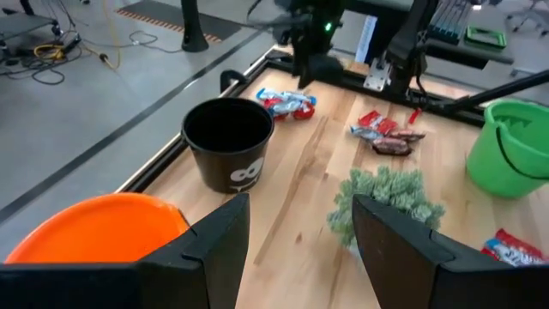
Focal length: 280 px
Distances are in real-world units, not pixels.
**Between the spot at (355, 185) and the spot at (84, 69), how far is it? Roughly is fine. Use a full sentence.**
The distance of the spot at (84, 69) from the spot at (355, 185) is about 9 ft.

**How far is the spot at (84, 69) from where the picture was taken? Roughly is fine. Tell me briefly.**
The spot at (84, 69) is at a depth of 8 ft.

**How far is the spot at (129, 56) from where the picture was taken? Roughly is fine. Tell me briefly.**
The camera depth at the spot at (129, 56) is 8 ft.

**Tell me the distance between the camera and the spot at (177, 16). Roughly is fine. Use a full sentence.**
From the lens, the spot at (177, 16) is about 11 ft away.

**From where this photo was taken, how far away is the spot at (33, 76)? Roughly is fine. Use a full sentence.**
The picture puts the spot at (33, 76) at a depth of 7 ft.

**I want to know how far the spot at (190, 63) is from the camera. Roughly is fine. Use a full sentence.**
Measured from the camera, the spot at (190, 63) is 8 ft away.

